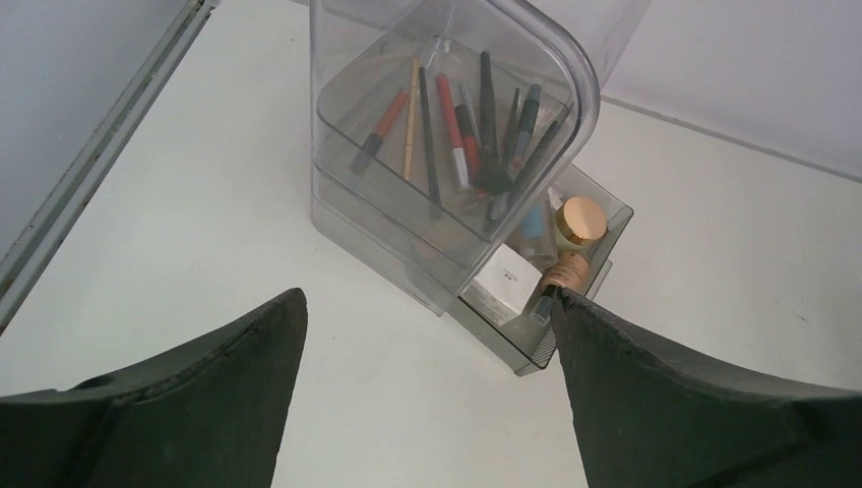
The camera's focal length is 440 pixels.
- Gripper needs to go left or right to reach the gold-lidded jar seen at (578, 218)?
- Right
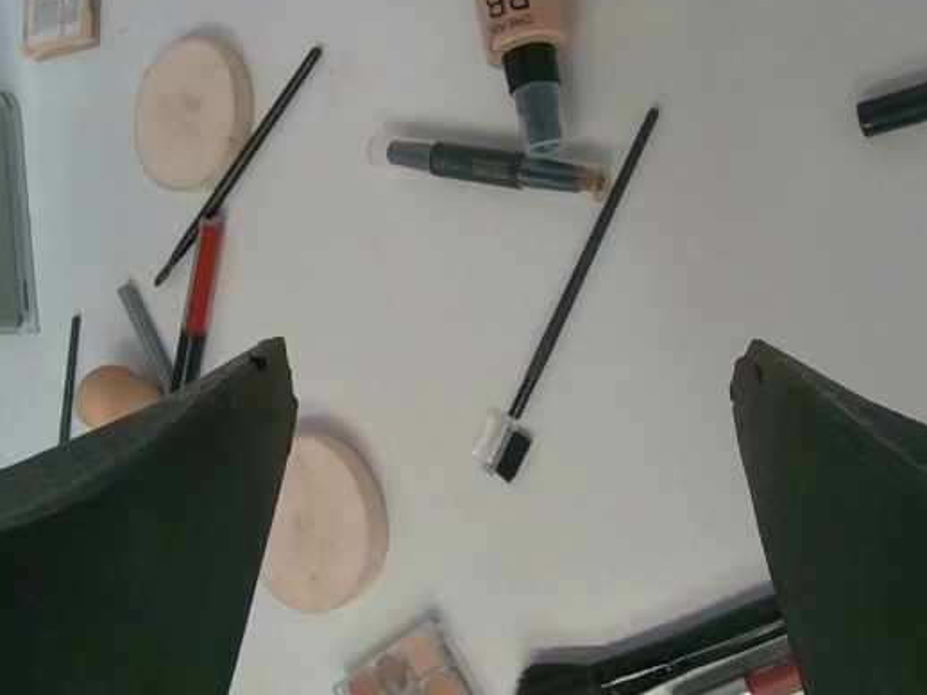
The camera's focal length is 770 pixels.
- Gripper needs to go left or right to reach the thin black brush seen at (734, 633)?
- Right
